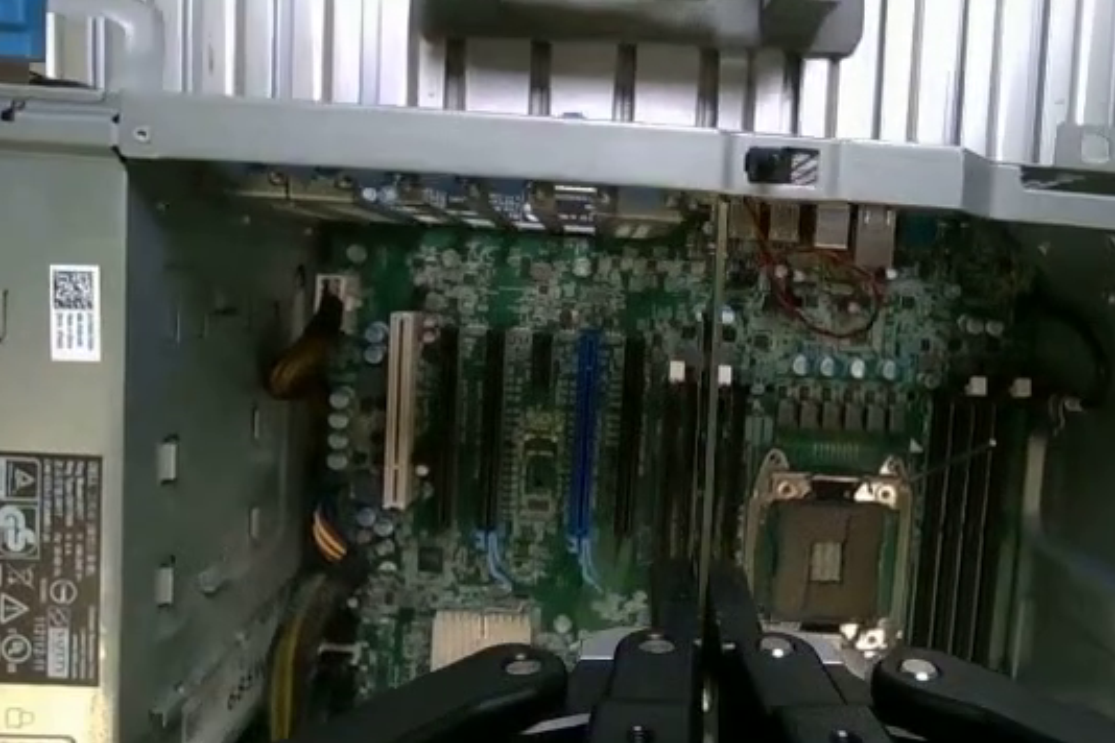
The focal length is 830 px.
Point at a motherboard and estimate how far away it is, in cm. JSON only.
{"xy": [516, 430], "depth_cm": 37.1}
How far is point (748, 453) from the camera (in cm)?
37.6
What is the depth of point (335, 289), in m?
0.340
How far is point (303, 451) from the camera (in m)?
0.364
